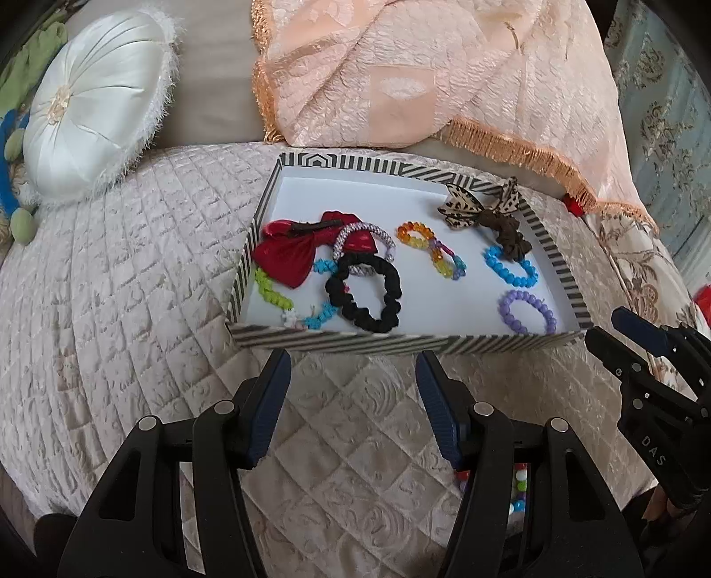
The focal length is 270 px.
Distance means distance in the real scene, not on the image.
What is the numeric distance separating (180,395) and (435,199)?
1.118 ft

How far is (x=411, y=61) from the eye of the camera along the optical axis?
293 mm

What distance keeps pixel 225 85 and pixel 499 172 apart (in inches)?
20.59

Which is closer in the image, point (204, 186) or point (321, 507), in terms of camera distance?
point (321, 507)

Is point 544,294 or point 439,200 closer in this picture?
point 544,294

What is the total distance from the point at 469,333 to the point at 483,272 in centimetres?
8.0

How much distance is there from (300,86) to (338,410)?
1.332ft

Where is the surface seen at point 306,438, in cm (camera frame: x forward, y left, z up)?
(15.4, 2.9, -9.3)

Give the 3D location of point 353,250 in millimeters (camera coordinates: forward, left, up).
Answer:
(243, -2, 37)

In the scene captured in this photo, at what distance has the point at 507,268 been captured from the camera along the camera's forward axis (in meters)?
0.272

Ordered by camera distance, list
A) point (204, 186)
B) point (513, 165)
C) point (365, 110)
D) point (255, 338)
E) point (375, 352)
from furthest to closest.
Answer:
point (513, 165) → point (365, 110) → point (204, 186) → point (375, 352) → point (255, 338)

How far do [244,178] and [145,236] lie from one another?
0.143 m

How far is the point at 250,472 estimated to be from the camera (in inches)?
5.27

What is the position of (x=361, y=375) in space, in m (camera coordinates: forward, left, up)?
(0.187, -0.007, -0.059)

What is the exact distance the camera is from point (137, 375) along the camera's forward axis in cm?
15.4

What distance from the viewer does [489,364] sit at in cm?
20.3

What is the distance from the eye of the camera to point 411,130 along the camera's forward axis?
36.3cm

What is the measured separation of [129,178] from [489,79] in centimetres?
58.4

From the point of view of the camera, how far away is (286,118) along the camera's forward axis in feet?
1.128

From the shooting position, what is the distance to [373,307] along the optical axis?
8.60 inches

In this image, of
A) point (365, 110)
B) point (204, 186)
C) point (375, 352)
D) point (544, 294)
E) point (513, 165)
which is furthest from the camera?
point (513, 165)

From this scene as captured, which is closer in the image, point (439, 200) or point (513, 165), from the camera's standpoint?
point (439, 200)

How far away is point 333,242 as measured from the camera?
0.244 m
